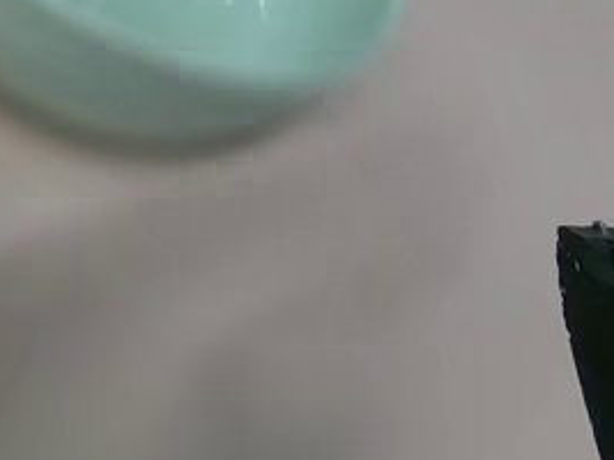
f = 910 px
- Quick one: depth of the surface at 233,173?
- 10 in from the camera.
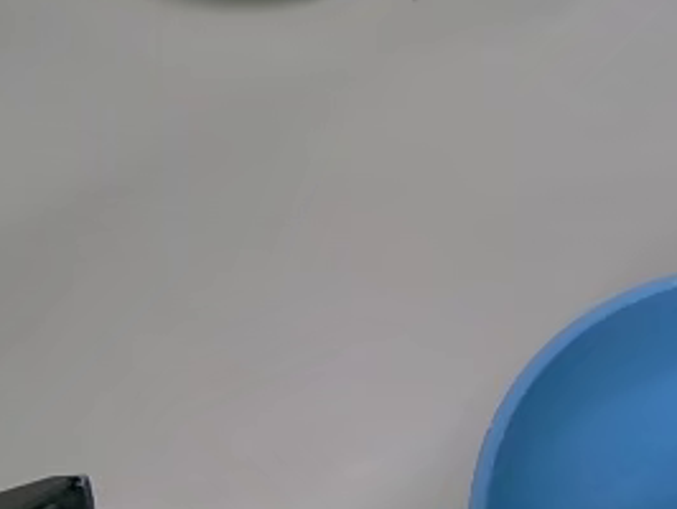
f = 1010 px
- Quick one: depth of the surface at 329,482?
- 9 in from the camera.
